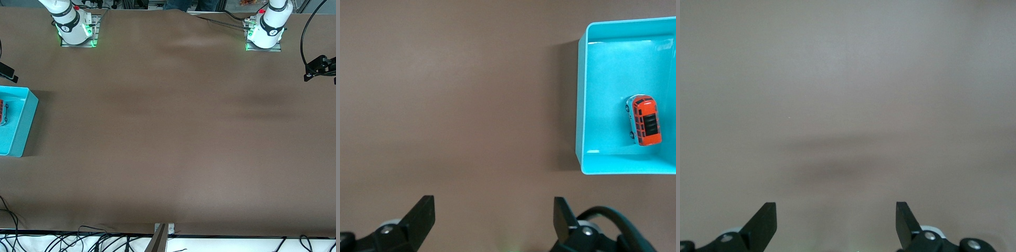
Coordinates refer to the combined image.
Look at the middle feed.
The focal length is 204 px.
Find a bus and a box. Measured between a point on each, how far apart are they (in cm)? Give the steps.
Bus: at (644, 120), depth ≈ 46.9 cm
Box: at (580, 104), depth ≈ 47.5 cm
Offset in the image plane ≈ 15.2 cm
Depth offset = 47.5 − 46.9 = 0.6 cm
Distance = √(offset in the image plane² + depth offset²) = √(15.2² + 0.6²) = 15.2 cm
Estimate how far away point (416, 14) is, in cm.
51.6
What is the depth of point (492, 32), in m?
0.509
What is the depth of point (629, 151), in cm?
54.0
